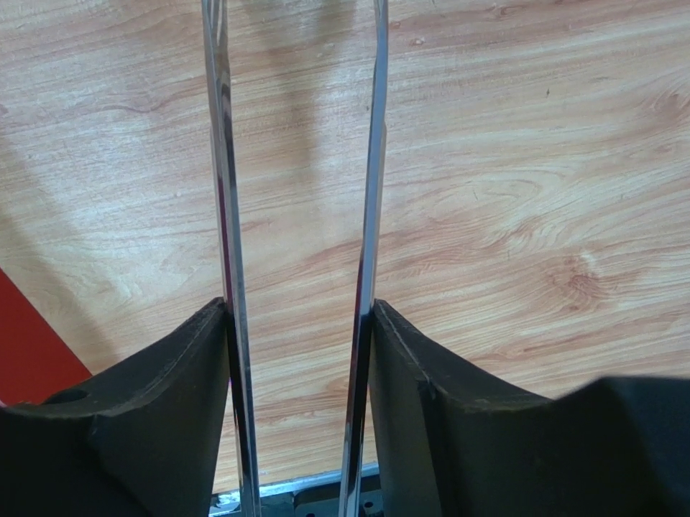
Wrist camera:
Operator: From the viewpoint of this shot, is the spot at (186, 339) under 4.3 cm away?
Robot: No
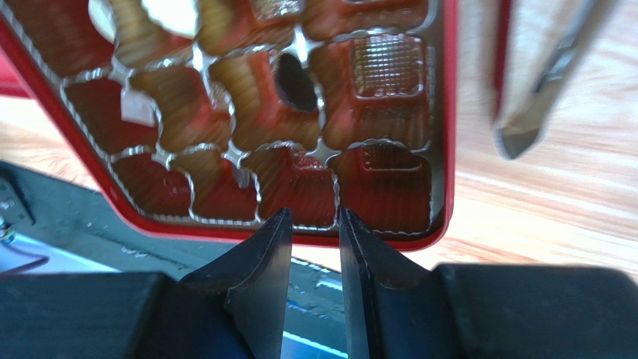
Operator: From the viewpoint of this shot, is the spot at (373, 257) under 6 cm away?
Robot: No
